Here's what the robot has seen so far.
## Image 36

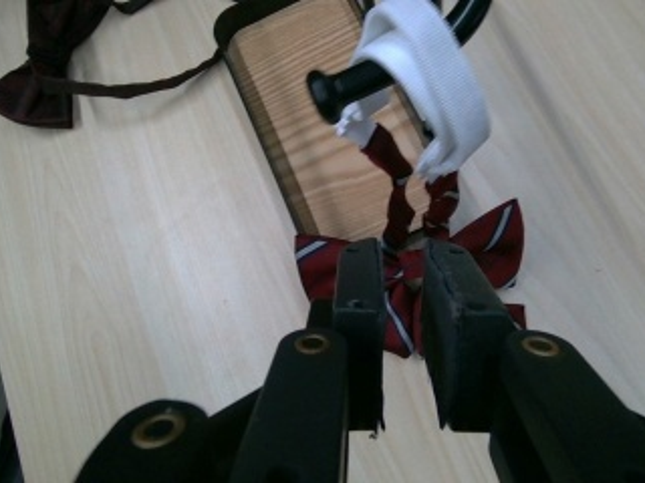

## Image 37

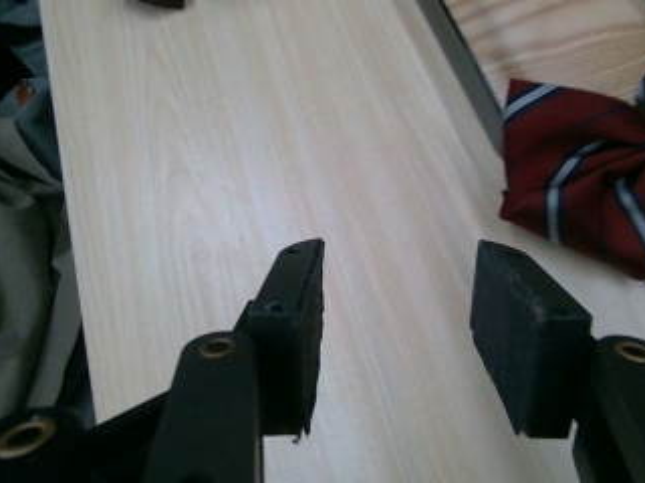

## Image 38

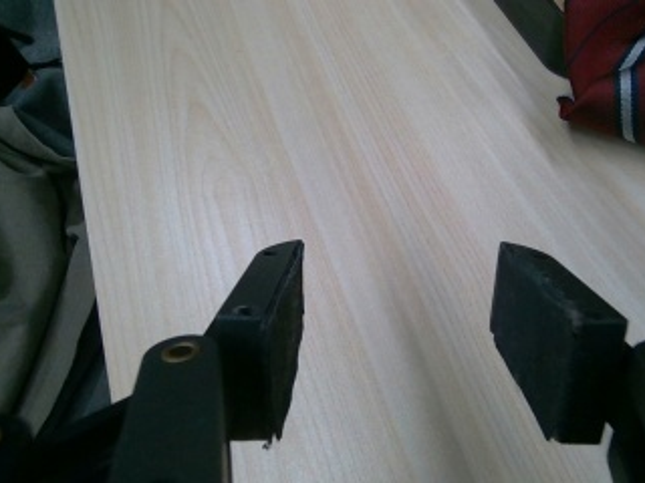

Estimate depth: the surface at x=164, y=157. around 224 mm
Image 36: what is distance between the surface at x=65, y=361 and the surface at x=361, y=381 around 296 mm
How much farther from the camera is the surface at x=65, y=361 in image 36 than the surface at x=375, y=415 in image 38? 147 mm
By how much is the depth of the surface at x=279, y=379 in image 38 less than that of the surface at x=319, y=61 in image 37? 166 mm
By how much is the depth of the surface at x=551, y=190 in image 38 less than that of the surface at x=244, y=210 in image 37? 62 mm
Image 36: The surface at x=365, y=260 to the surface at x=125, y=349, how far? around 258 mm
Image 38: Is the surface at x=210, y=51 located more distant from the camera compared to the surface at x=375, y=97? yes
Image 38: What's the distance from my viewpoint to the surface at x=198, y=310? around 191 mm
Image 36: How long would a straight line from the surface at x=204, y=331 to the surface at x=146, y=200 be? around 103 mm
